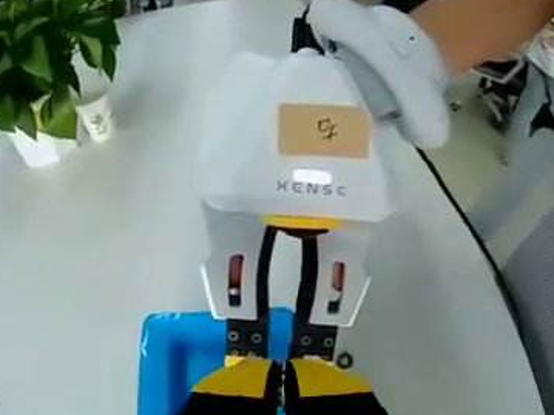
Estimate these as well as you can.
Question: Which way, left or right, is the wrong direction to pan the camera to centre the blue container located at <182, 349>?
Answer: right

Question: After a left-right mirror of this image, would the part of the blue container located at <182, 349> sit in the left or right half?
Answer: right

